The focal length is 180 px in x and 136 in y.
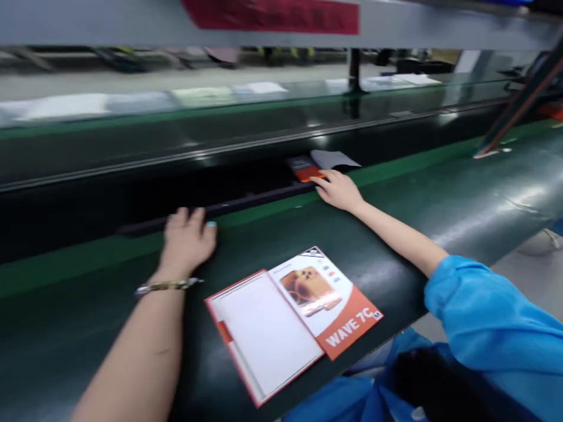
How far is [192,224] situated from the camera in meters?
0.489

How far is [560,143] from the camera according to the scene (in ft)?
1.183

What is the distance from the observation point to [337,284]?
286 mm

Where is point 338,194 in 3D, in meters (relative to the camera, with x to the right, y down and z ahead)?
(0.124, -0.051, 0.421)

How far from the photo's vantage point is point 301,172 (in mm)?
561

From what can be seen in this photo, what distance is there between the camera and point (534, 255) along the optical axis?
0.665m

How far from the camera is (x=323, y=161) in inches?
22.24

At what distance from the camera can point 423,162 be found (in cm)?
47.6

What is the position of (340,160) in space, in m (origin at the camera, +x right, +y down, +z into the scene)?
(0.169, -0.211, 0.558)

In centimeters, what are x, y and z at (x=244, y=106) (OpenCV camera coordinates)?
(-17.2, -72.5, 113.5)

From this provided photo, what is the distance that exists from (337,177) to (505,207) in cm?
47.4

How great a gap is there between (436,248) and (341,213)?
234mm

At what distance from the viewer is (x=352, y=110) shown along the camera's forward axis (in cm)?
104.8

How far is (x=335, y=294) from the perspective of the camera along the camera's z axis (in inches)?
10.90

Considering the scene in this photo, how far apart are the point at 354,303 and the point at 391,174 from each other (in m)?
0.447

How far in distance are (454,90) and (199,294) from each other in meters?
5.519
